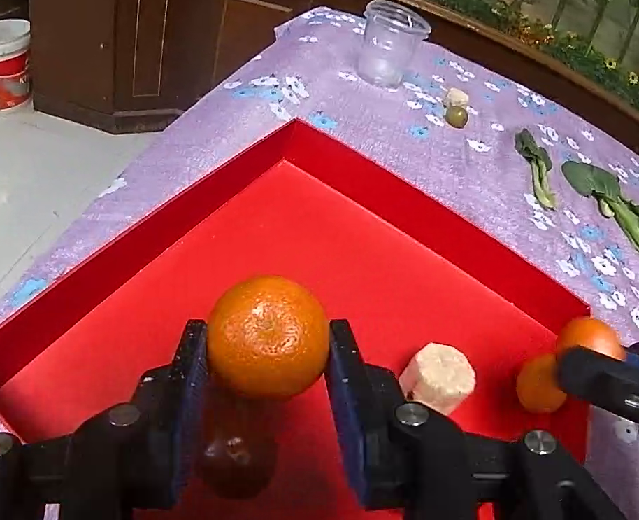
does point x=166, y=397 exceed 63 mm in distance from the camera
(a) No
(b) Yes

(b)

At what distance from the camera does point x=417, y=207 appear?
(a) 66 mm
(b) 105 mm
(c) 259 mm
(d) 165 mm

(c)

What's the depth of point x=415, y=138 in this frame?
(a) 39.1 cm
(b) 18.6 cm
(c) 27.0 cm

(a)

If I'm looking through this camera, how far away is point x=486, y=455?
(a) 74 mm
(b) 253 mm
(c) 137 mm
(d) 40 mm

(a)

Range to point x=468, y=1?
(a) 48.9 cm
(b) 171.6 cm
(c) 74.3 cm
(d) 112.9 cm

(d)

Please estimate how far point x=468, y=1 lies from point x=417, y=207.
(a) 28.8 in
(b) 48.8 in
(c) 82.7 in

(b)

